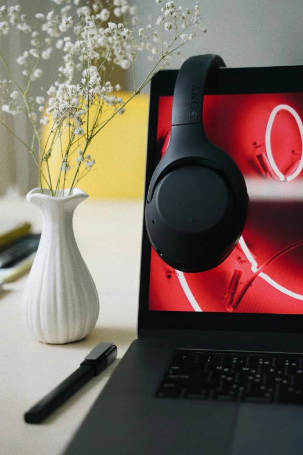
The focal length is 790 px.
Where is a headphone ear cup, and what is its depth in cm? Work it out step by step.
Location: (193, 217)
Edges: (190, 161), (195, 271)
Size in pixels = sqrt((195 - 190)^2 + (271 - 161)^2) = 110 px
Physical size: about 9.3 cm
Depth = focal length * physical size / size in pixels = 790 * 9.3 / 110 = 66.8 cm
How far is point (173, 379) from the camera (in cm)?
63.0
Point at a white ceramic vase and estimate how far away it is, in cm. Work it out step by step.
Location: (58, 275)
Edges: (56, 197), (61, 342)
Size in pixels = sqrt((61 - 56)^2 + (342 - 197)^2) = 145 px
Physical size: about 13.8 cm
Depth = focal length * physical size / size in pixels = 790 * 13.8 / 145 = 75.2 cm
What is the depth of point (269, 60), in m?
0.858
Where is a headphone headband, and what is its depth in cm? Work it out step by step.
Location: (192, 88)
Edges: (179, 124), (204, 55)
Size in pixels = sqrt((204 - 179)^2 + (124 - 55)^2) = 73 px
Physical size: about 6.5 cm
Depth = focal length * physical size / size in pixels = 790 * 6.5 / 73 = 70.3 cm
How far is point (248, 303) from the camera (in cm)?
74.1
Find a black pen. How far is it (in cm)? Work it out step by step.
Location: (73, 382)
Edges: (28, 423), (114, 345)
Size in pixels = sqrt((114 - 28)^2 + (423 - 345)^2) = 116 px
Physical size: about 9.5 cm
Depth = focal length * physical size / size in pixels = 790 * 9.5 / 116 = 64.7 cm
